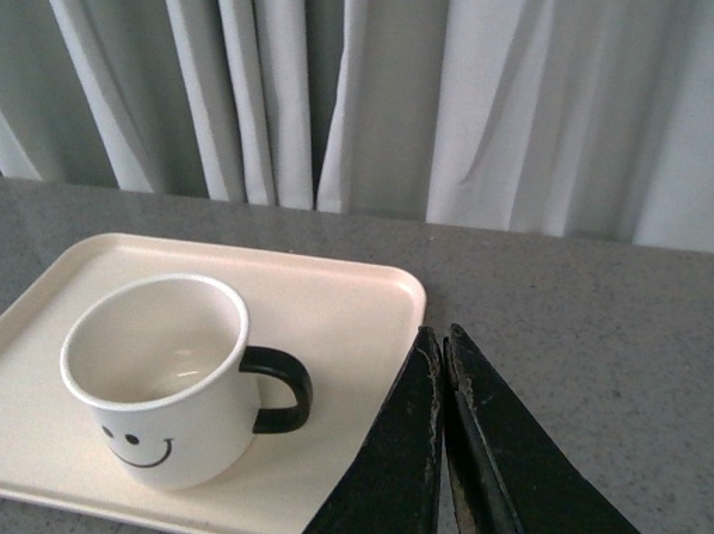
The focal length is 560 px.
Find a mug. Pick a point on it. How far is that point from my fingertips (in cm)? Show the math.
Where the fingertips would meet: pixel (439, 342), depth ≈ 10.0 cm
Mug: pixel (160, 360), depth ≈ 35.7 cm
Forward = object depth − fingertip depth = 35.7 − 10.0 = 25.7 cm
Right of the fingertips ≈ -15.9 cm
Down from the fingertips ≈ 7.0 cm
Distance = √(forward² + right² + down²) = √(25.7² + (-15.9)² + 7.0²) = 31.0 cm
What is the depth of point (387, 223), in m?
0.538
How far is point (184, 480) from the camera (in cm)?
30.7
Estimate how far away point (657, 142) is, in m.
0.458
